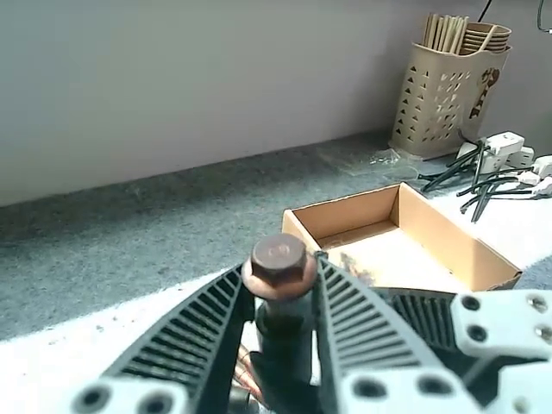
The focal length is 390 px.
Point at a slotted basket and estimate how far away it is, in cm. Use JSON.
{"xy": [447, 86], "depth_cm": 53.3}
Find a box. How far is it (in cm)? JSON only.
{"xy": [384, 235], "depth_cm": 43.3}
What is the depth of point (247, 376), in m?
0.28
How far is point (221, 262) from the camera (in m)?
0.38
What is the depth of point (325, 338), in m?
0.09
